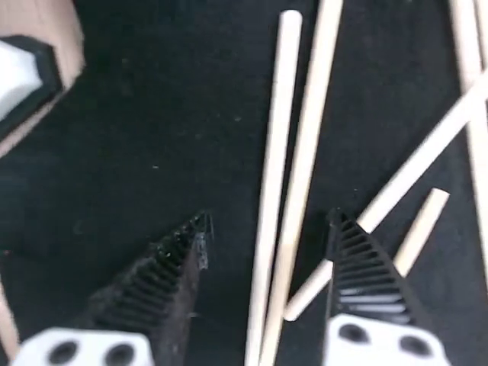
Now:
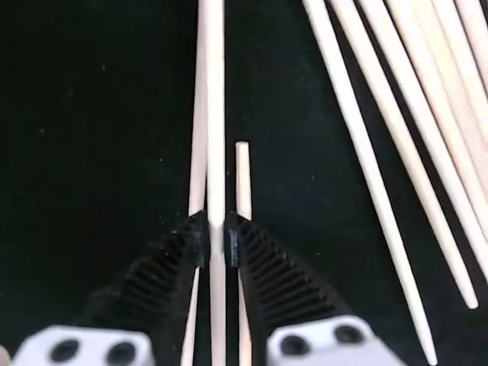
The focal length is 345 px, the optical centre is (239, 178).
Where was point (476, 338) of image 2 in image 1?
out of view
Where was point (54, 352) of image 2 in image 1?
on the gripper
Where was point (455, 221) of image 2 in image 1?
out of view
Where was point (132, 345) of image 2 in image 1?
on the gripper
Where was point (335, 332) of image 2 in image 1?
on the gripper
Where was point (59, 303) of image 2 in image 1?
hidden
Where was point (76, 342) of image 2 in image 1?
on the gripper
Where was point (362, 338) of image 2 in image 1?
on the gripper
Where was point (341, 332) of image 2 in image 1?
on the gripper
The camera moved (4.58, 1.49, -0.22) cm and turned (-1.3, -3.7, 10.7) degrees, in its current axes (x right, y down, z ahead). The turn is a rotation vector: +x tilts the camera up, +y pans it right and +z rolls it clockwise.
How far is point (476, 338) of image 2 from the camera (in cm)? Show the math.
Same point in image 1: out of view, so can't triangulate
Estimated depth ≈ 16.1 cm
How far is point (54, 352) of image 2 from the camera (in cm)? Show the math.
Same point in image 1: it moves with the camera, so can't triangulate
Estimated depth ≈ 7.2 cm
